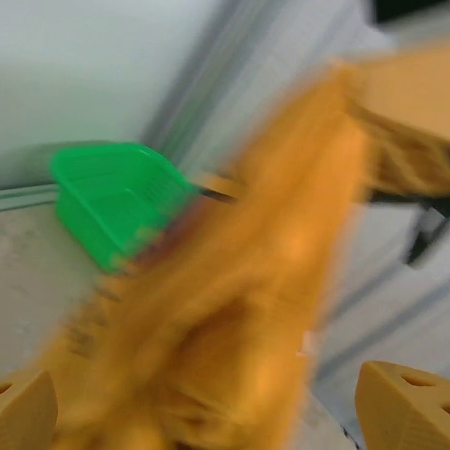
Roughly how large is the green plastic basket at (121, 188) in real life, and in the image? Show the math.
True span: about 20.5 cm
Edges: (75, 147), (148, 228)
Span in pixels = sqrt((148 - 75)^2 + (228 - 147)^2) = 109 px
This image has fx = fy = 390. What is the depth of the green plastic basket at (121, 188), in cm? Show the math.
Distance from the camera = focal length * true span / span in pixels = 390 * 20.5 / 109 = 73.3 cm
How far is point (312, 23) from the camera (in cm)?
64.4
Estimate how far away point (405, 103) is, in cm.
12.1
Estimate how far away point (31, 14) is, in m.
0.502
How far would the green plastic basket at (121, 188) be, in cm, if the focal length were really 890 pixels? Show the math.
Distance from the camera = focal length * true span / span in pixels = 890 * 20.5 / 109 = 167.4 cm
